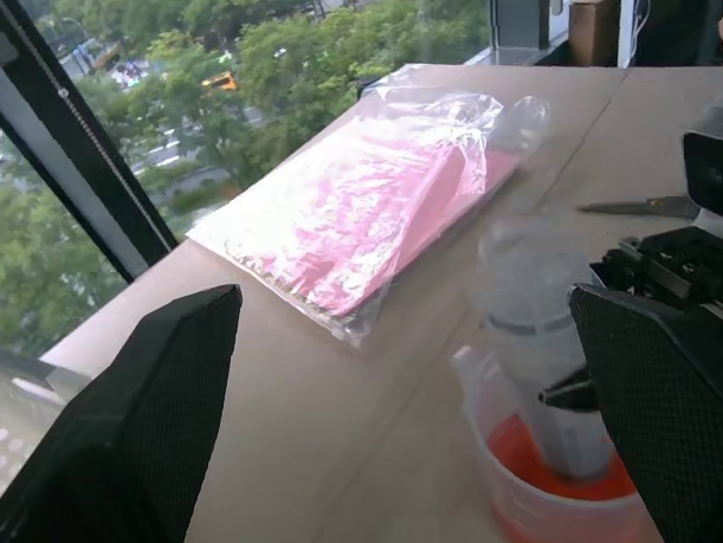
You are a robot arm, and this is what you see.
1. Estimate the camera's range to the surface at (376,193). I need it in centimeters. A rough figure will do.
49 centimeters
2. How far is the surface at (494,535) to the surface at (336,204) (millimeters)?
336 millimeters
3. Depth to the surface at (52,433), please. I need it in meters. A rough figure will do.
0.06 meters
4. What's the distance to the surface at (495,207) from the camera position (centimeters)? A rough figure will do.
46 centimeters
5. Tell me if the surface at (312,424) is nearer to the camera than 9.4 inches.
No
